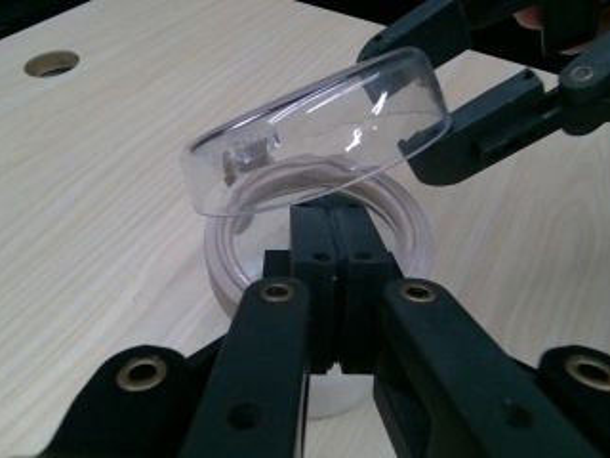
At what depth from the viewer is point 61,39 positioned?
41.7 centimetres

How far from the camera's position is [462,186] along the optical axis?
0.295 meters

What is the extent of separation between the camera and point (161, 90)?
1.185 feet

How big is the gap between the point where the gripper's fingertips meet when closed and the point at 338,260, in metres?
0.028

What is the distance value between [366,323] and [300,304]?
0.018 meters

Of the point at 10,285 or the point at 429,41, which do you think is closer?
the point at 429,41

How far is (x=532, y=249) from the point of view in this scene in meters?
0.261

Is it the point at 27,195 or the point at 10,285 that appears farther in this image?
the point at 27,195

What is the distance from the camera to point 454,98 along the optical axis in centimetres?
36.4

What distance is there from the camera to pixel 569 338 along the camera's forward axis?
0.732 ft

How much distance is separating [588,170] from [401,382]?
31.5 cm

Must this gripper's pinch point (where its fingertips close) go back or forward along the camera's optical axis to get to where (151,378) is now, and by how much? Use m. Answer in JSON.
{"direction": "back", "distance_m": 0.056}

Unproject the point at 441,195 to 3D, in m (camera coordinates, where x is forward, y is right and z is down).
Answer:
(0.288, 0.094, -0.023)

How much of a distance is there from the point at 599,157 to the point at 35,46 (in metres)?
0.521

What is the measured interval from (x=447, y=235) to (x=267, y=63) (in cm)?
24.2

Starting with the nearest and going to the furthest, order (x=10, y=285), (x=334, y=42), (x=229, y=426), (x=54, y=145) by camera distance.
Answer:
1. (x=229, y=426)
2. (x=10, y=285)
3. (x=54, y=145)
4. (x=334, y=42)

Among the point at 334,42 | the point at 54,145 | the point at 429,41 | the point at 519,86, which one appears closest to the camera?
the point at 519,86

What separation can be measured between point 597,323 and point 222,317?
20.6cm

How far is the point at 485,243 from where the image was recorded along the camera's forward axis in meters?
0.262

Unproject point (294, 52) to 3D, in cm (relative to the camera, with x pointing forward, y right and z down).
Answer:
(40.9, -1.0, -17.5)

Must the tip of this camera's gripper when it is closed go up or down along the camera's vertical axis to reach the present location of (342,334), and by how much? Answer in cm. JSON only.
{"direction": "down", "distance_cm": 1.9}

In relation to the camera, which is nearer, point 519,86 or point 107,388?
point 107,388

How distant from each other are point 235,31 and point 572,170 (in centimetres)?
34.1

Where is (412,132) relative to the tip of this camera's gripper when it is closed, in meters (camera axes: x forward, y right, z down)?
(0.006, 0.023, -0.029)

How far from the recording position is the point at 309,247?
0.280 feet

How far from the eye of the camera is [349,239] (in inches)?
3.49

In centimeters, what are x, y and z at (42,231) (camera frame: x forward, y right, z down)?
(25.7, -16.6, 0.2)
